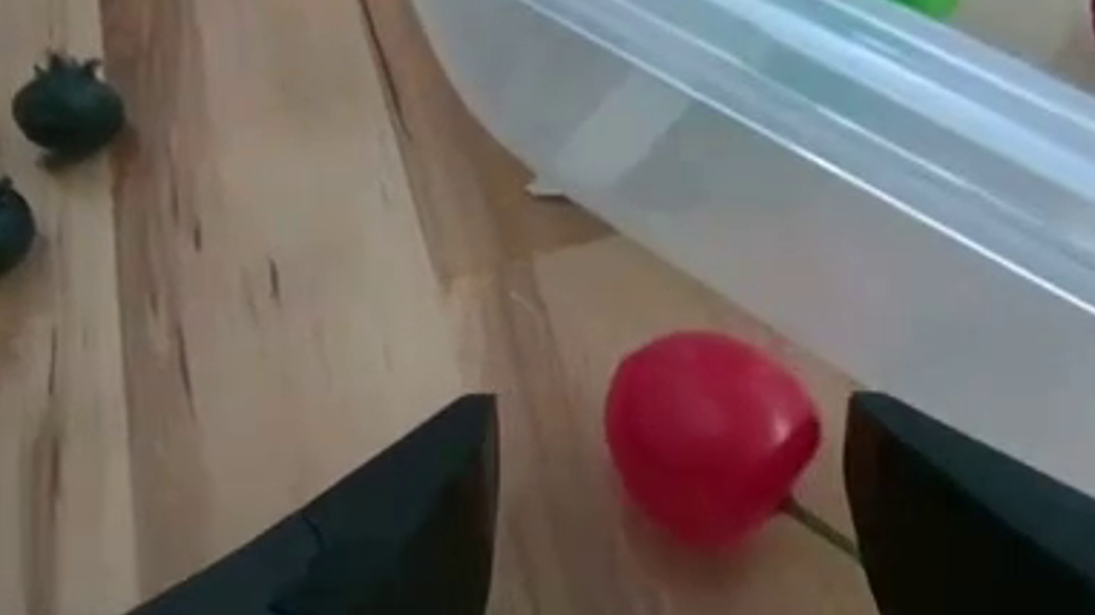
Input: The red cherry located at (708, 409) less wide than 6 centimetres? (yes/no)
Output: Yes
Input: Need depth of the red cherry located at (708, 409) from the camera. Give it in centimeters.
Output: 10.8 centimetres
